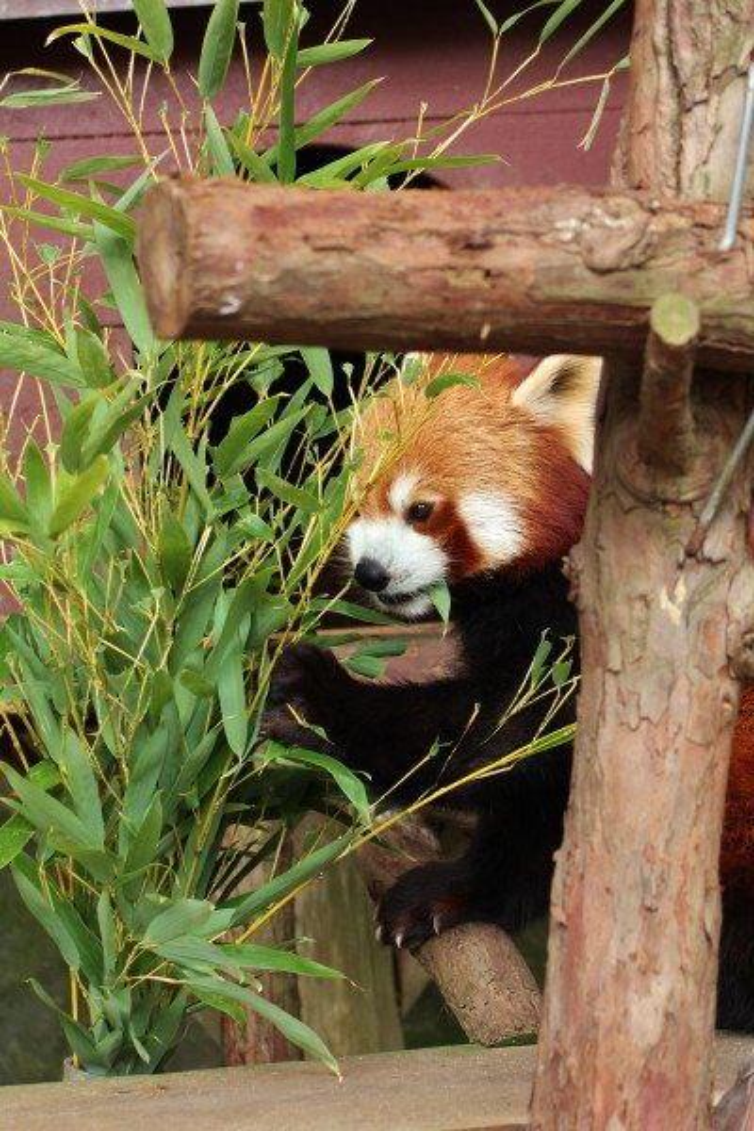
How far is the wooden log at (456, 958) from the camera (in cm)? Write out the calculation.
Opposite edges: (378, 815), (531, 1041)
True size ≈ 15.8 cm
Apparent size = √((531 − 378)² + (1041 − 815)²) = 273 px
Focal length ≈ 4500 px
Distance = focal length × true size / apparent size = 4500 × 15.8 / 273 = 260.4 cm
